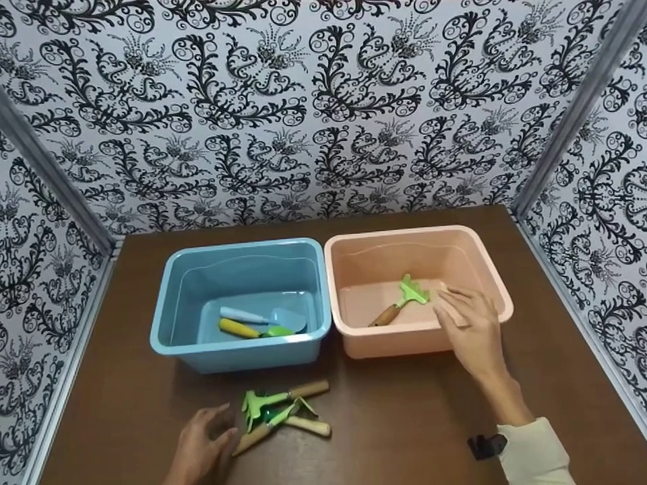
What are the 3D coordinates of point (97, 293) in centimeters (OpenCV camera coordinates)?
(-60.7, 13.7, 92.5)

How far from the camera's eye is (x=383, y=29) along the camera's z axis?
61.2 cm

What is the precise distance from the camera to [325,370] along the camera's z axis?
73.9cm

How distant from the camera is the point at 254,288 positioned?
82.7cm

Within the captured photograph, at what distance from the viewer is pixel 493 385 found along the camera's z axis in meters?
0.481

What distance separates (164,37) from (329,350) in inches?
26.32

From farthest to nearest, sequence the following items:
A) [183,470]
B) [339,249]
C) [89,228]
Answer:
[89,228] → [339,249] → [183,470]

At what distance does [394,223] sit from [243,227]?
43.5 centimetres

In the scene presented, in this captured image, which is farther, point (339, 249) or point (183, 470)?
point (339, 249)

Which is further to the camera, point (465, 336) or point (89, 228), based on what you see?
point (89, 228)

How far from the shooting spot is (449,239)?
78.3cm

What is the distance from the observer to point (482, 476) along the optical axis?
605 millimetres

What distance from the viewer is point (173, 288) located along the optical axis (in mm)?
703

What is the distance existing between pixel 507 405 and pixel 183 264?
610 mm

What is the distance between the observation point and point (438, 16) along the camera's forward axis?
2.002 feet

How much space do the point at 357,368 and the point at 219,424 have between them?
0.290 metres

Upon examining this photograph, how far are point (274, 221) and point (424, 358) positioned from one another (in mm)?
533

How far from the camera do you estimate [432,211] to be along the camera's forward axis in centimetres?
103.7

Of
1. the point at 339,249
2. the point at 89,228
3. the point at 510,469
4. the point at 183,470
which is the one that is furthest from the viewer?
the point at 89,228

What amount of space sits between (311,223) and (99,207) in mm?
566

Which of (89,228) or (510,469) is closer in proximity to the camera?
(510,469)

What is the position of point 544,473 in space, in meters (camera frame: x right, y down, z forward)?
(0.258, 0.270, 0.422)

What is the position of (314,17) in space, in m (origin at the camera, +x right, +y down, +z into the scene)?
(-0.015, -0.373, 0.581)
